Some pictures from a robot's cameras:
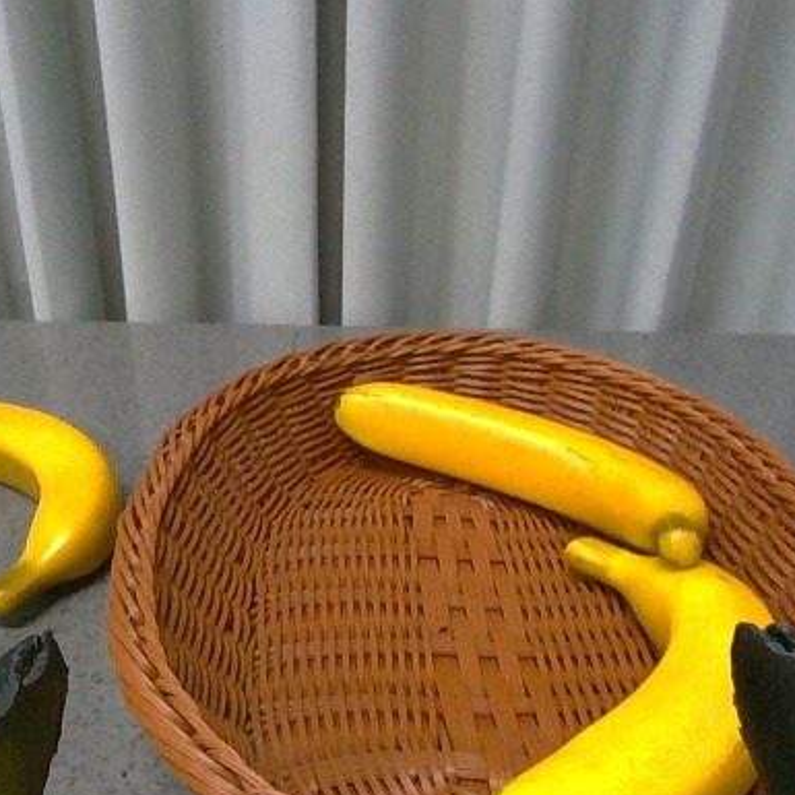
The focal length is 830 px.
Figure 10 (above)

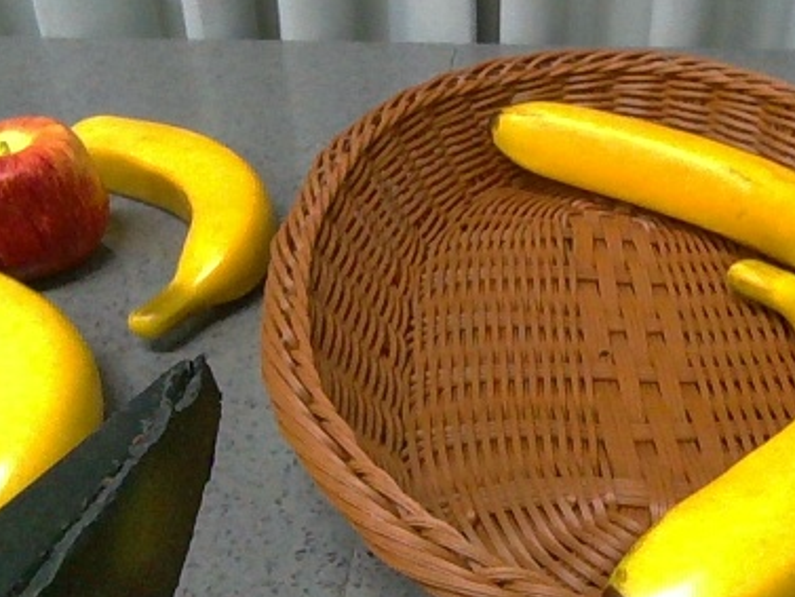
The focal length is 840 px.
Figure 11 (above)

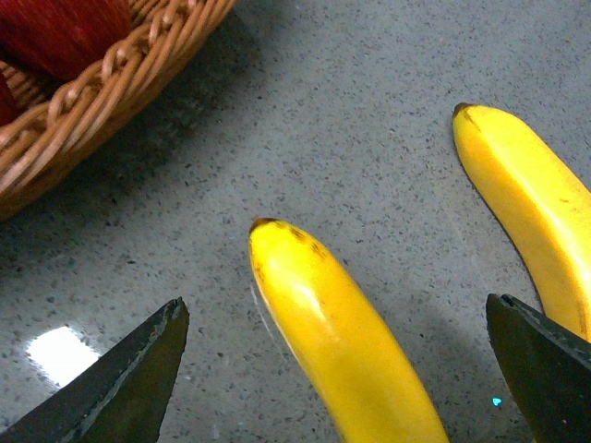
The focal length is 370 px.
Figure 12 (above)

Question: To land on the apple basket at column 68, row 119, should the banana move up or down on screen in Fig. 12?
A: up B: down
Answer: A

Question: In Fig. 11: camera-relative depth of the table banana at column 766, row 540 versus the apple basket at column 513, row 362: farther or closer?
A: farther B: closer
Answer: B

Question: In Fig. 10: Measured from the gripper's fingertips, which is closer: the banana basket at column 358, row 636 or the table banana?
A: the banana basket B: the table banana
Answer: A

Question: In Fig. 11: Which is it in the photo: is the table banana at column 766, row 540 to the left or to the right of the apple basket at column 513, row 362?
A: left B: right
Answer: B

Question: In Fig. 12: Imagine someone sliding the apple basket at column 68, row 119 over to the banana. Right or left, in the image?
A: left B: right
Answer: B

